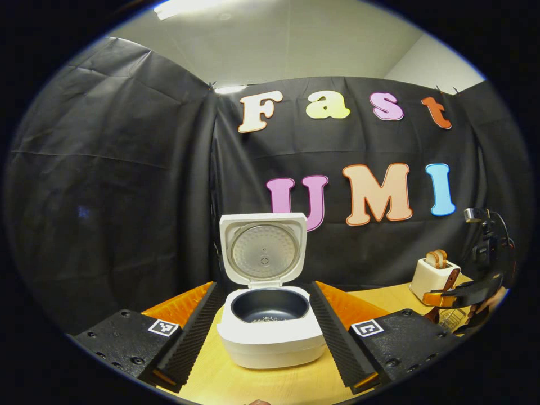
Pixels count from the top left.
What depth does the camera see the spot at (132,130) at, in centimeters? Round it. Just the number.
45

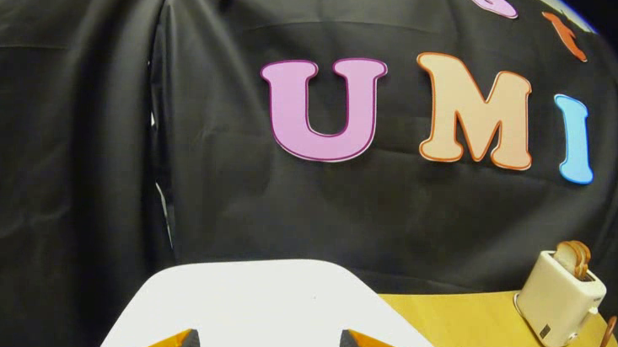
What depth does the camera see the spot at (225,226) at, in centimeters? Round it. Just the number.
69

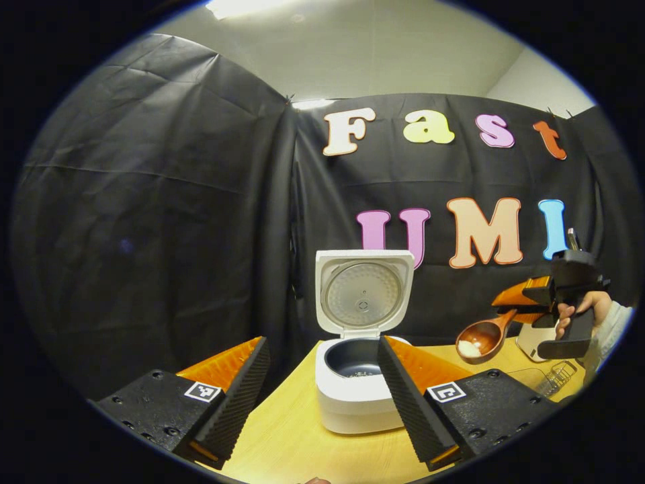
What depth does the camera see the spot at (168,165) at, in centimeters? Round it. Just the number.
41

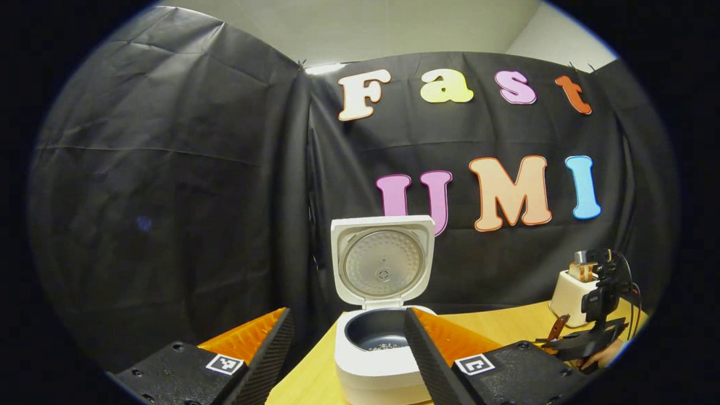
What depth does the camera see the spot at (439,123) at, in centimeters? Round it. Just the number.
82

